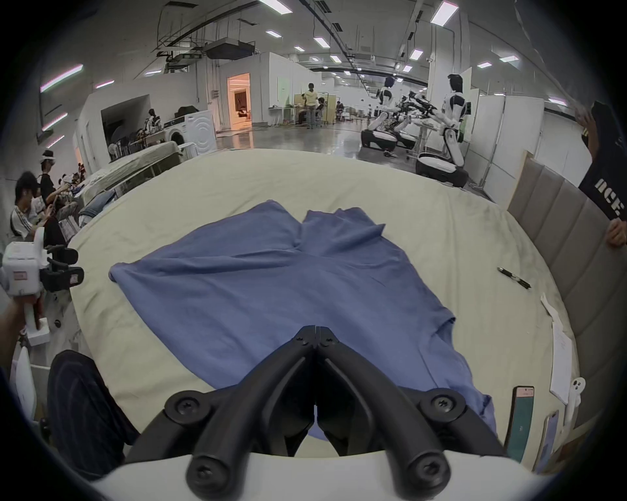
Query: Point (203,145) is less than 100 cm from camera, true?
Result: No
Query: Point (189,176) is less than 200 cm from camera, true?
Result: Yes
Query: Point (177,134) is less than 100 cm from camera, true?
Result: No
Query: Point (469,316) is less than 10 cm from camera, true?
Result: No
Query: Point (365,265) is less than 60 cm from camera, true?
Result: Yes
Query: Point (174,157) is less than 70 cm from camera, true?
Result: No
